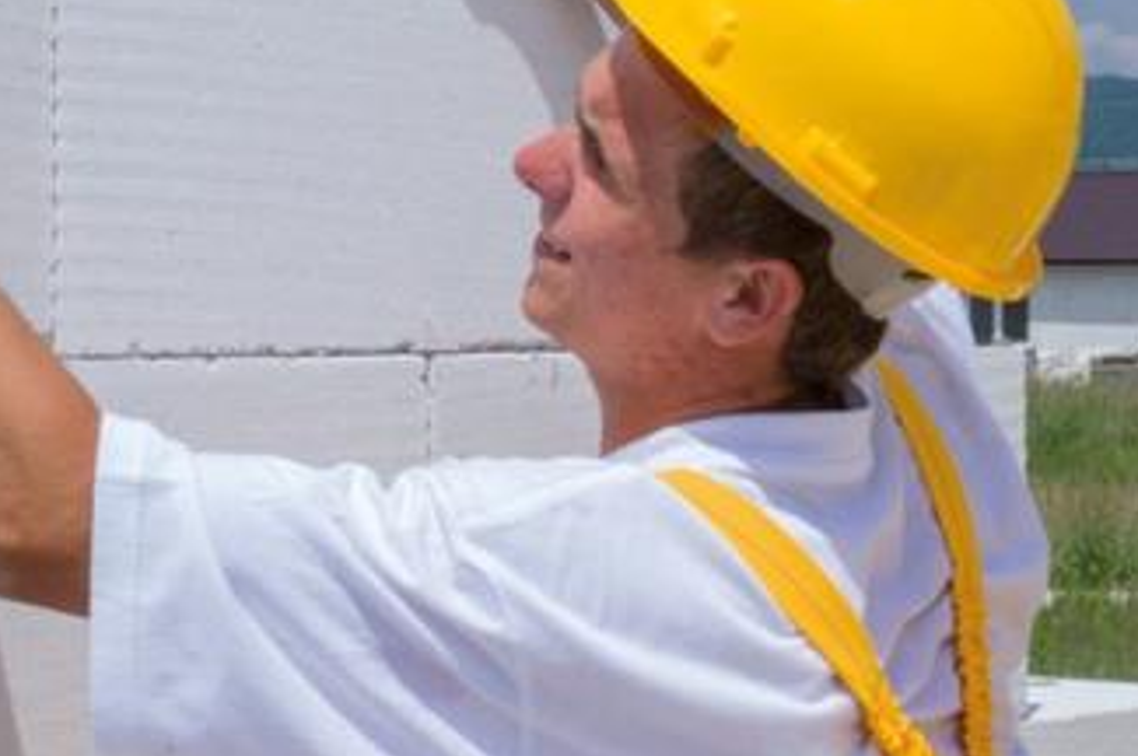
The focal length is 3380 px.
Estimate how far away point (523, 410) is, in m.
3.81
